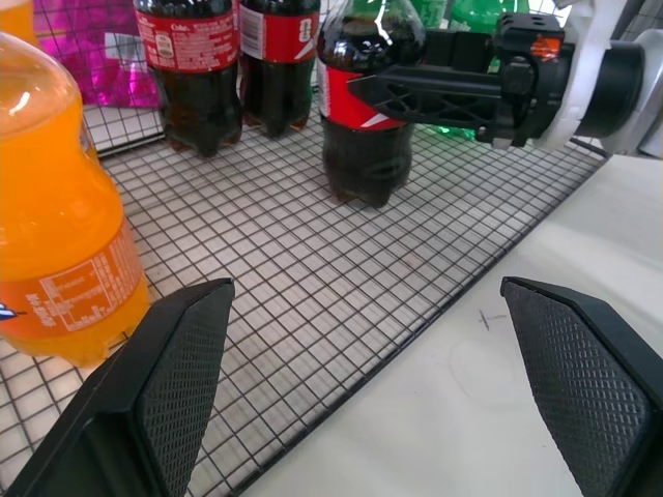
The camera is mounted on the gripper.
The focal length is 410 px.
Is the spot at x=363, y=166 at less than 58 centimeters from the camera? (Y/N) Y.
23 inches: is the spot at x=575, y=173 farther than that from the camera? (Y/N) N.
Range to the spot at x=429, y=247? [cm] Around 26.7 centimeters.
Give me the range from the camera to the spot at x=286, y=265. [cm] The camera is 24.6 centimeters from the spot at x=286, y=265.
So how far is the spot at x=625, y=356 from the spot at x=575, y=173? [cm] ~33.9 centimeters
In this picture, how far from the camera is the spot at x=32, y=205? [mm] 135 millimeters, roughly.
